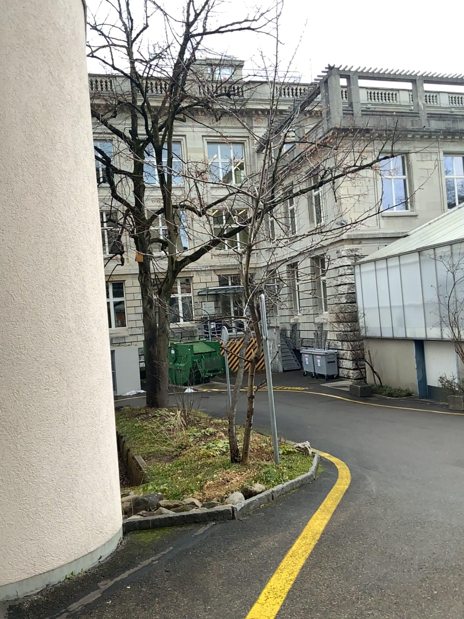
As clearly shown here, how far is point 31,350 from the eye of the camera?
10.8 feet

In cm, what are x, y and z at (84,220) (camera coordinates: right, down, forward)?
(-111, -62, 389)

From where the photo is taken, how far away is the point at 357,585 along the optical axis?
3.14m

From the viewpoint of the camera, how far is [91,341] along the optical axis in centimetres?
393

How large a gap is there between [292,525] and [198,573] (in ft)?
3.55

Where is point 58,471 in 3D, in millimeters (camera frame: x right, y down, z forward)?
(-1149, 1121, 3418)

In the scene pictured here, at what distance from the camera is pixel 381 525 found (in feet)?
13.4

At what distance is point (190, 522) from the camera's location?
447 centimetres

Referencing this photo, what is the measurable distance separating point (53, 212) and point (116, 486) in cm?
210

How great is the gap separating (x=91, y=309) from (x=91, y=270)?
0.99 feet

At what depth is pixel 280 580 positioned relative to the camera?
3.24m

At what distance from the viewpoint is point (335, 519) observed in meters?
4.24

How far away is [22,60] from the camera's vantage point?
3.43m

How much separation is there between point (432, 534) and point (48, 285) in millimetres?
3334

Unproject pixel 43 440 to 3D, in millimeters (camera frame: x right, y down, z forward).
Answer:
(-1215, 890, 3334)

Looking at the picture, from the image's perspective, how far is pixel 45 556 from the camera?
3.31 m

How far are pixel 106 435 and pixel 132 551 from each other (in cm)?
87
